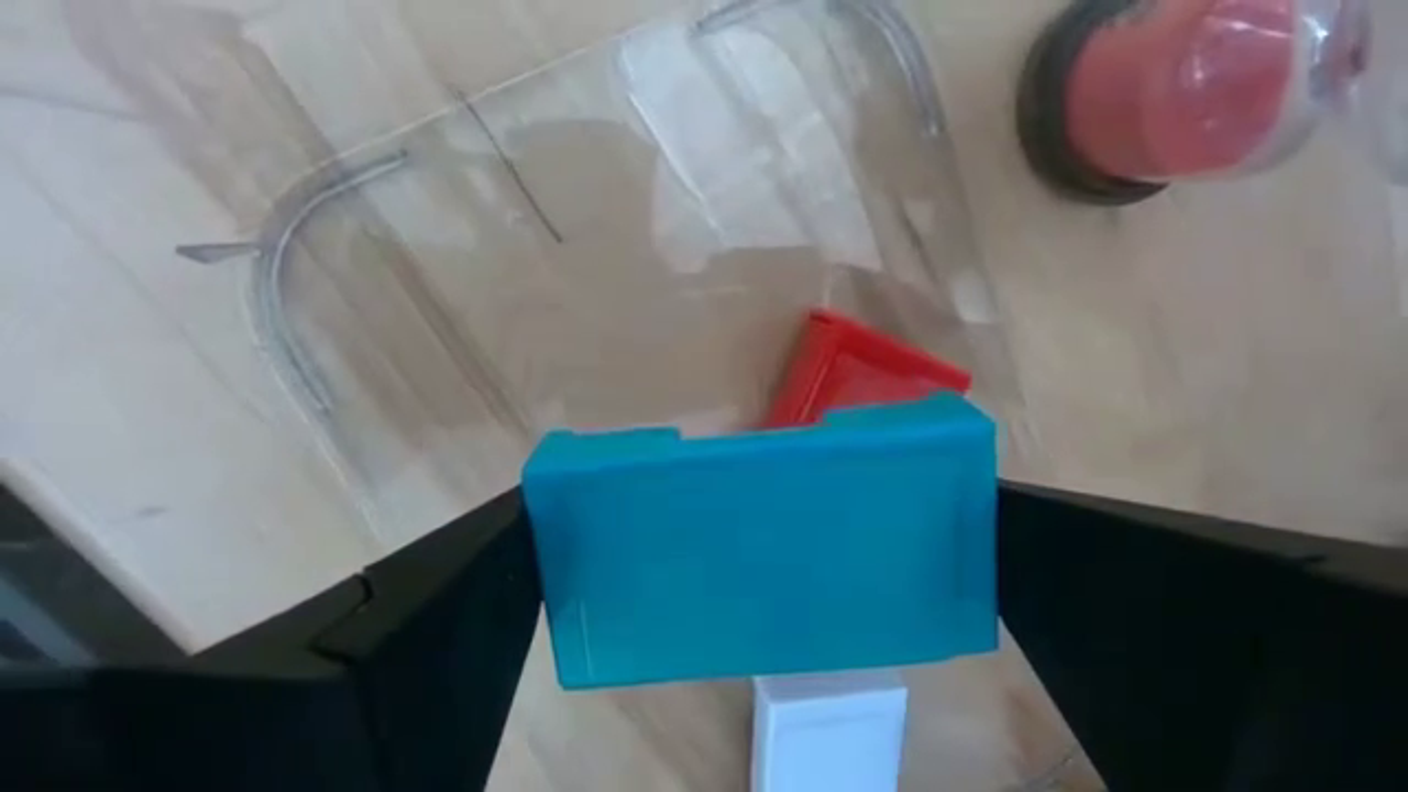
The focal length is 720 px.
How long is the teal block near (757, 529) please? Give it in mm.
61
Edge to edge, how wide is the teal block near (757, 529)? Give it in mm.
34
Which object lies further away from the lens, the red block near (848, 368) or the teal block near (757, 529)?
red block
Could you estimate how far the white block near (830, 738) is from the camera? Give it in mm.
175
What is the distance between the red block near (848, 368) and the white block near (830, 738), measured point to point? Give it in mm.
91
